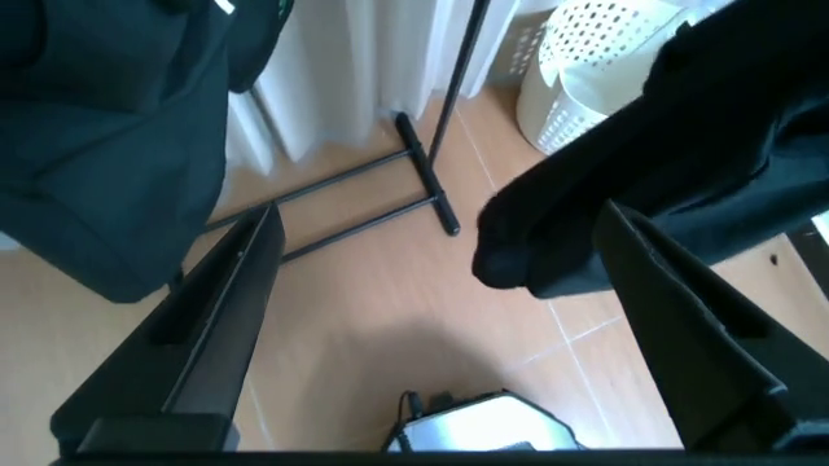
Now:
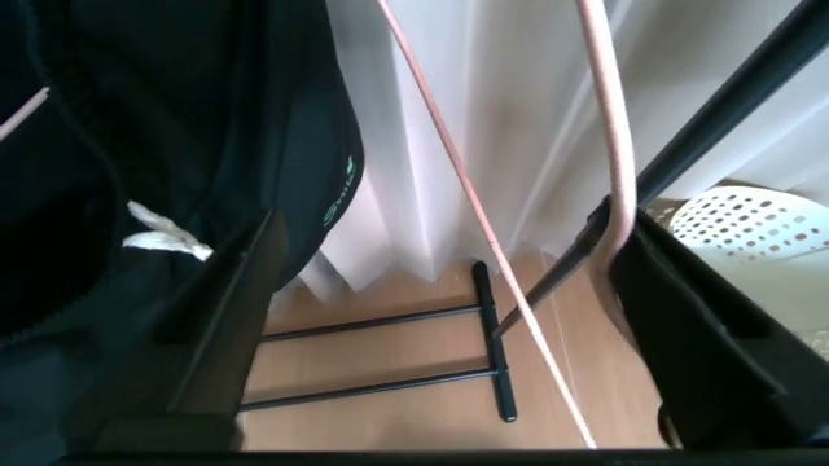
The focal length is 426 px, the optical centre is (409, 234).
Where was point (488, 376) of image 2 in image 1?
[429, 202]
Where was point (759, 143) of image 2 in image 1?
out of view
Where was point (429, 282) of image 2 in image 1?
[359, 144]
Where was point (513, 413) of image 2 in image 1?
[457, 227]
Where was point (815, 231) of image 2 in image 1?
[646, 21]
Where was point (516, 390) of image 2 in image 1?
[454, 208]
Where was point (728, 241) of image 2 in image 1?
[591, 52]
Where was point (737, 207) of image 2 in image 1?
[593, 16]
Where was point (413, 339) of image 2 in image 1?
[358, 190]
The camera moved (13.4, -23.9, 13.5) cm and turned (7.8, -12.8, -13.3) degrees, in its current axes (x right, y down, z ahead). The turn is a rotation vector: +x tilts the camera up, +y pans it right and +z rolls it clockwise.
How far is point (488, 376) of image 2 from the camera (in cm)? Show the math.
In image 1: (429, 202)
Lens distortion: small
Without the rotation = (429, 202) rotated by (-7.8, 12.8, 13.3) degrees = (527, 277)
Shift in y = 277 − 376 = -99 px
Pixels from centre = 277 − 234 = 43 px
Depth = (focal length × move down − pixels from centre × move ahead) / shift = (426 × (-23.9) − 43 × 13.5) / (-99) = (-10181.4 − 580.5) / (-99) = -10761.9 / (-99) = 108.7 cm
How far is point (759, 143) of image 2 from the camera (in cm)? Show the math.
In image 1: out of view, so can't triangulate
Estimated depth ≈ 70.1 cm
